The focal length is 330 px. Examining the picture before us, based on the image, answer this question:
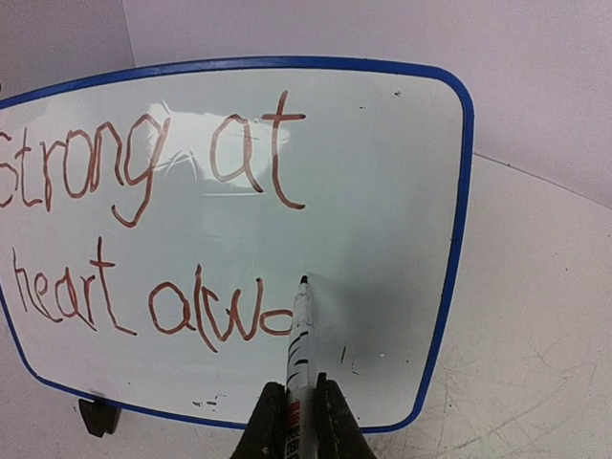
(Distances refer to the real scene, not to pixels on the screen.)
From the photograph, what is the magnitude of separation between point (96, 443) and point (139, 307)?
0.14 metres

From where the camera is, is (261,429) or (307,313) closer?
(261,429)

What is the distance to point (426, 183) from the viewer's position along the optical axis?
13.8 cm

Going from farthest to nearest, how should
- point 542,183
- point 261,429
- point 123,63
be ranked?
point 123,63 → point 542,183 → point 261,429

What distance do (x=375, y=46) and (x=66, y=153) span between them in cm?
44.9

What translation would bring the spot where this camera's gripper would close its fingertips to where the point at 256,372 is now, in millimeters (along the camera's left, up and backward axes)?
(25, -27, -77)

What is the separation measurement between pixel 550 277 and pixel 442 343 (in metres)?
0.17

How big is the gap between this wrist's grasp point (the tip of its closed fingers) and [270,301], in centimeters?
6.9

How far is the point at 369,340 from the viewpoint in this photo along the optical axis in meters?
0.16

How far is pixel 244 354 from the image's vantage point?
0.551 ft

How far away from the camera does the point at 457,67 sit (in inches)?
15.72

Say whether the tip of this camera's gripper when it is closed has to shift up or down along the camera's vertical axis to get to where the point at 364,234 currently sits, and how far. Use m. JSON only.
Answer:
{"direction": "up", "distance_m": 0.050}

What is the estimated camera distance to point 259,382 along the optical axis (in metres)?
0.17

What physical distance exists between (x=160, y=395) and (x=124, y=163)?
14.4 cm

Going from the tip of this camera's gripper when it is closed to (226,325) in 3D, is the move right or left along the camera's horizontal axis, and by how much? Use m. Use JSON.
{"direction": "left", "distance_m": 0.040}

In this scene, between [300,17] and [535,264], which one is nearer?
[535,264]

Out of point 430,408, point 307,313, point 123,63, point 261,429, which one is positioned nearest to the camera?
point 261,429

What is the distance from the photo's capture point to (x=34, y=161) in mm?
143

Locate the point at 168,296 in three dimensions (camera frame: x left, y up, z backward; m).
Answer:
(0.068, -0.034, -0.161)

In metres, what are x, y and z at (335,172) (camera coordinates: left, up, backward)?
(-0.016, 0.026, -0.139)

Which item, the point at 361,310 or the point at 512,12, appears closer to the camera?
the point at 361,310

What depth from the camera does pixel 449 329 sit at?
0.26 meters

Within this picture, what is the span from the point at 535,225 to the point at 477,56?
24.5 centimetres

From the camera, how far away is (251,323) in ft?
0.53

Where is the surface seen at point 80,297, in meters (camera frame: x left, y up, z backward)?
(0.130, -0.039, -0.165)

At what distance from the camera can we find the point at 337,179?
14.0cm

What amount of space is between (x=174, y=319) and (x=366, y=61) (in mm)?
158
